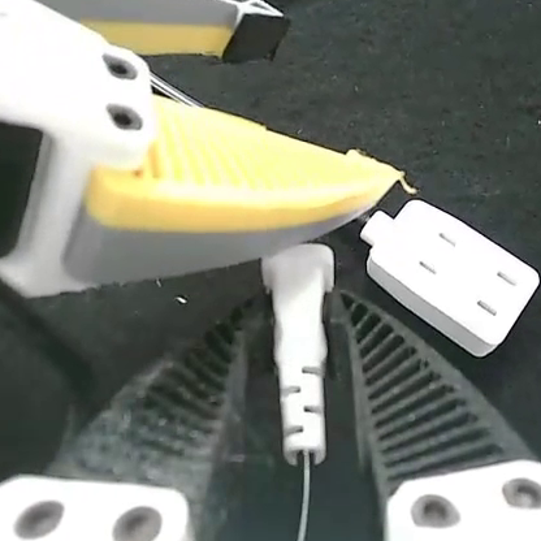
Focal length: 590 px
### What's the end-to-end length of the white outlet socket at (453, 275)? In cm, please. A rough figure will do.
6 cm.

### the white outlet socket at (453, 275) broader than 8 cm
No.

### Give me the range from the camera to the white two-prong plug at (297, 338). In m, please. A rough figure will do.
0.12 m.

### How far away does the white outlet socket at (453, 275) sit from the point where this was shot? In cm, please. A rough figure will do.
18 cm.

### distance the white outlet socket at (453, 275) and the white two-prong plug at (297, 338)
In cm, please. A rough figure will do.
8 cm.

